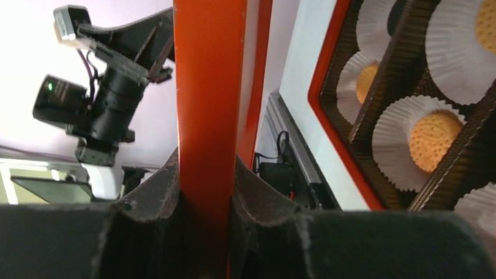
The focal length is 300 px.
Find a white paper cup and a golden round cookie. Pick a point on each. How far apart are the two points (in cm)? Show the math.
White paper cup: pixel (462, 63), depth ≈ 22.6 cm
Golden round cookie: pixel (438, 127), depth ≈ 23.4 cm
Gap across the image ≈ 5.1 cm
Depth gap = 23.4 - 22.6 = 0.8 cm
Total distance = sqrt(gap across the image^2 + depth gap^2) = sqrt(5.1^2 + 0.8^2) = 5.2 cm
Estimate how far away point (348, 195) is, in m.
0.386
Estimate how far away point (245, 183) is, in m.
0.098
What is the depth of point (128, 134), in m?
0.434
